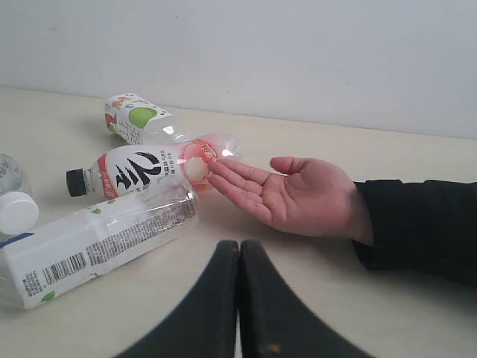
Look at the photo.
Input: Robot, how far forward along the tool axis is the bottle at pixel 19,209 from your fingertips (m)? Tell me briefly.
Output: Close to 0.184 m.
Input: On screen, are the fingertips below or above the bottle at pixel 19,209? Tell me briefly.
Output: In the photo, the fingertips are below the bottle at pixel 19,209.
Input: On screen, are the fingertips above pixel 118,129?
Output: No.
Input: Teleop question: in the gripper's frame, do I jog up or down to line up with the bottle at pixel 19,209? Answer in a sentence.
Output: The gripper should go down.
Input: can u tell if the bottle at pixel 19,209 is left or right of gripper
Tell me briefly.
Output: Easy: left.
